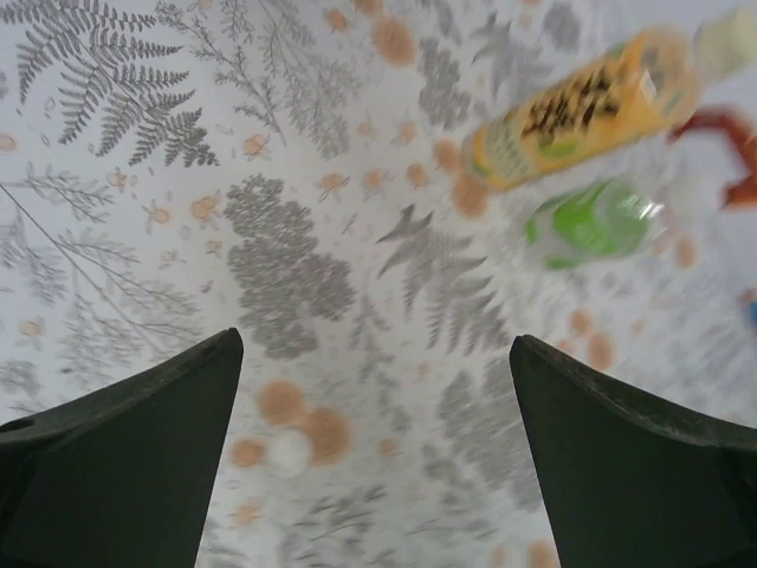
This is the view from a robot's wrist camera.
Q: Which side edge of the image, right or left, would the bottle at [636, 91] reach if pushed sideways along the longest route out?
A: left
Q: The white cap at [726, 40] lands on which side, right or left, if the image is flipped top-to-bottom?
A: right
Q: To blur out the white cap at [726, 40] for privacy, which half of the image can stay sharp, right or left?
A: left
